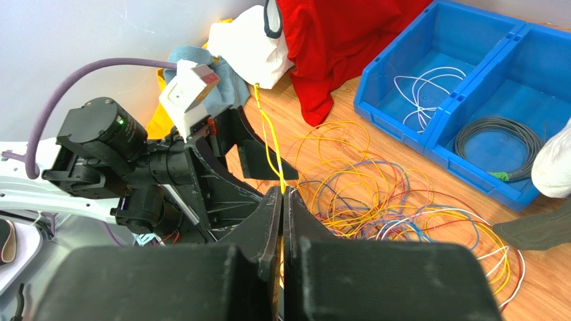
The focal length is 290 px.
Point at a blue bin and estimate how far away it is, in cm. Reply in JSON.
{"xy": [518, 90], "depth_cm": 50.5}
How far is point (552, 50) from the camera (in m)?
0.43
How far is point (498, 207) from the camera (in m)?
0.44
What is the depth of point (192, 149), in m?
0.26
